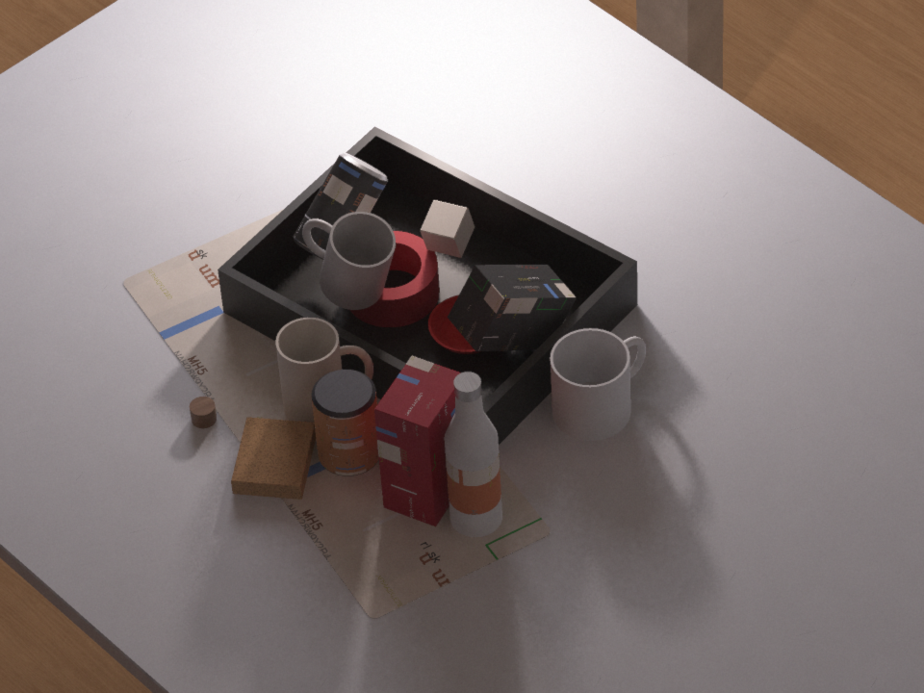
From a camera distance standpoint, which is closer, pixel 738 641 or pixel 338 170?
pixel 738 641

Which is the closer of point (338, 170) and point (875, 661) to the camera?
point (875, 661)

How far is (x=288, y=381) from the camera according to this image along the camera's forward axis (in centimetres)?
431.0

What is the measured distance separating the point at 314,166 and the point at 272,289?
0.22 m

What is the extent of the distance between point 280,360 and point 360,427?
0.13 metres

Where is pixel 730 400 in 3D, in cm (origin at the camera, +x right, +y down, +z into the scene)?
(31.4, 6.4, 435.9)

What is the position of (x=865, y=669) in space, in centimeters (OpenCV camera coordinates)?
(44.3, 35.5, 408.3)

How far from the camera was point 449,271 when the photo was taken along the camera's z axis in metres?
4.52

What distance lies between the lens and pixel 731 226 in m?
4.55

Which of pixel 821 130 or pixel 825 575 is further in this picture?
pixel 821 130

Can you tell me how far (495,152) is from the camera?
4.66 m

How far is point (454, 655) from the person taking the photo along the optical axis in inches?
162.27

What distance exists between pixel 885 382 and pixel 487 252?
1.703 ft

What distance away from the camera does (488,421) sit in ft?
13.56

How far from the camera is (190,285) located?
452.4cm

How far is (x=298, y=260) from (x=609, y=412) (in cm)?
47.8

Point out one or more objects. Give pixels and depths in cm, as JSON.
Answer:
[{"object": "cylinder", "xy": [203, 412], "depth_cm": 435.3}, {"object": "can", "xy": [342, 196], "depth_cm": 442.7}]

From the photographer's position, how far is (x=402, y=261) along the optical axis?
4508 mm
